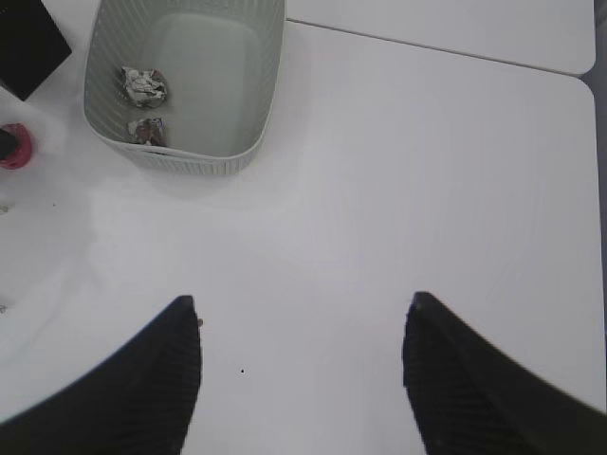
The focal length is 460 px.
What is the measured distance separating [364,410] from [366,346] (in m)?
0.06

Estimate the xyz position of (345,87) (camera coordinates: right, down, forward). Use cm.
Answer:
(4.4, -13.3, 51.1)

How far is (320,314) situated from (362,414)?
98 millimetres

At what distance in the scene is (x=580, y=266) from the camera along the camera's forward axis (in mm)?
495

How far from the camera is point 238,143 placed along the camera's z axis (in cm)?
47.8

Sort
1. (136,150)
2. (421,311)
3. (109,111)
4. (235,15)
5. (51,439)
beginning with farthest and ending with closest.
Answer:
(235,15), (109,111), (136,150), (421,311), (51,439)

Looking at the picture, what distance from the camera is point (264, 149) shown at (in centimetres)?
48.2

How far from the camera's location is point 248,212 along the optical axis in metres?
0.46

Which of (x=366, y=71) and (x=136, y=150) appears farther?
(x=366, y=71)

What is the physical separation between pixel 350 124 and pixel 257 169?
0.368 ft

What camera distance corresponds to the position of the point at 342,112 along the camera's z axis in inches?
19.79

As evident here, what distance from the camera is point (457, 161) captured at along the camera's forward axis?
506 millimetres

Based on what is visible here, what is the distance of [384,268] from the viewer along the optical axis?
0.47 m

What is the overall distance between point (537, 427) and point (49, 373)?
439 mm

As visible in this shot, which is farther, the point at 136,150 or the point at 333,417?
the point at 333,417

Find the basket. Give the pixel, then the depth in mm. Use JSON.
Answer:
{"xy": [181, 152], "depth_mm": 369}

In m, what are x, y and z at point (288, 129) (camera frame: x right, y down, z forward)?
(-0.018, -0.084, 0.490)

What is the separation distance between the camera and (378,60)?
0.52m
